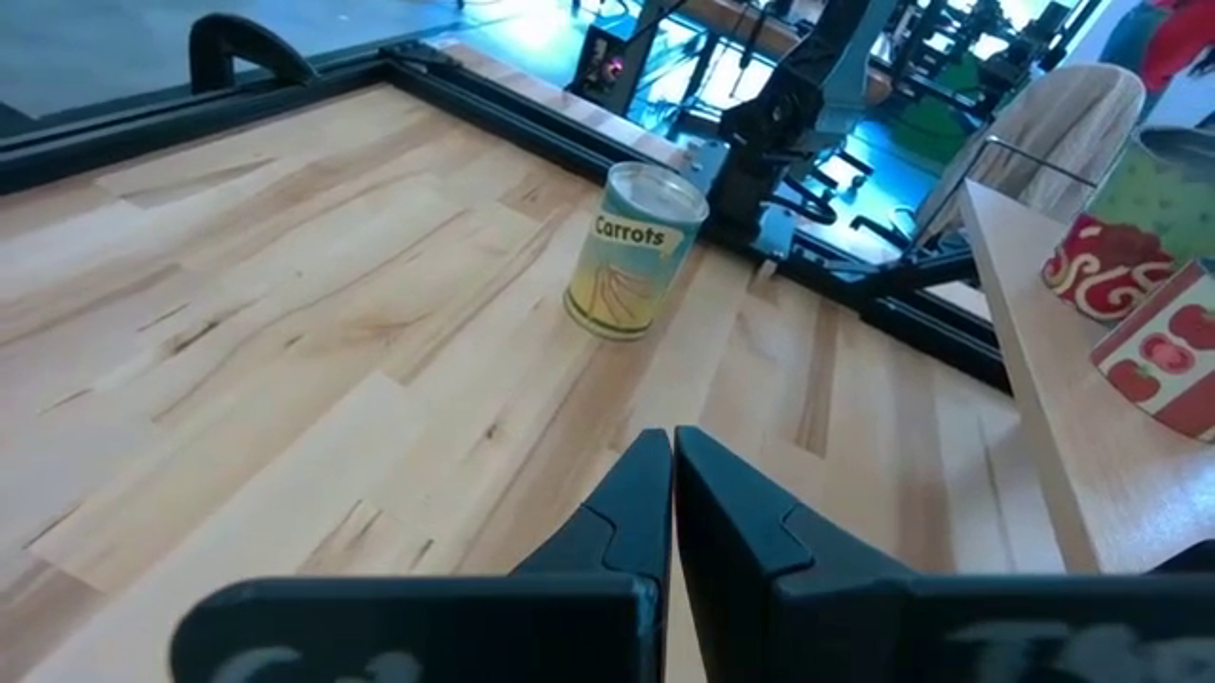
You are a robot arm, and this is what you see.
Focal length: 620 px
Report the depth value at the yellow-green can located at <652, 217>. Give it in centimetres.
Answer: 36.7 centimetres.
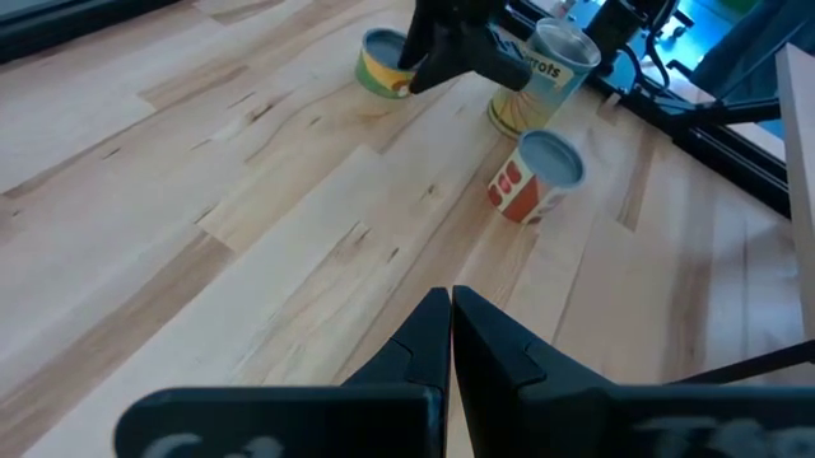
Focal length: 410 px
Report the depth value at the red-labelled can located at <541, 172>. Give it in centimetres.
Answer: 33.2 centimetres.
